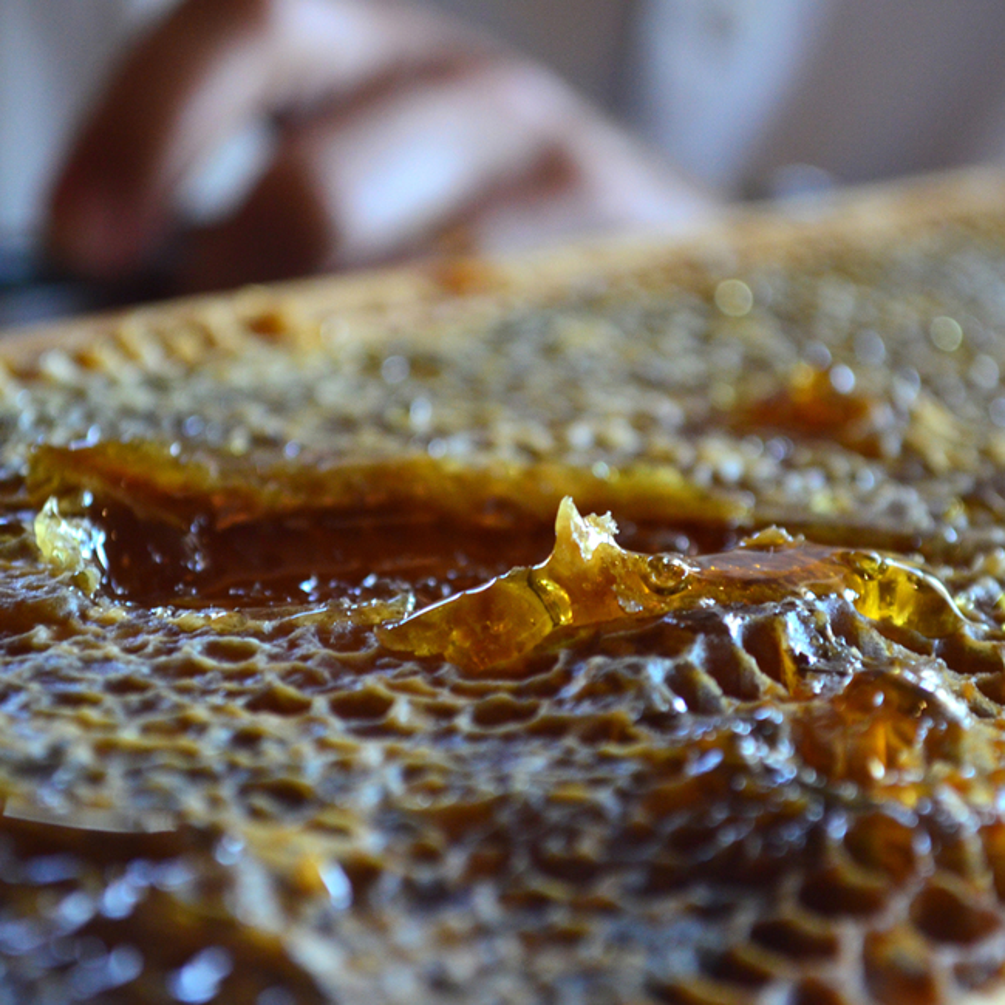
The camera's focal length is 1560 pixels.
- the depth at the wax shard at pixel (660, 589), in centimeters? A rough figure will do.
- about 11 centimeters
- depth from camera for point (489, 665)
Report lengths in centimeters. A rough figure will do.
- about 11 centimeters
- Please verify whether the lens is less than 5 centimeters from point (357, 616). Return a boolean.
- false
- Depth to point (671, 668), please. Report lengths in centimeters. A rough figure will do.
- about 11 centimeters
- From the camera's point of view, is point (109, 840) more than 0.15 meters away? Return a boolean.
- false
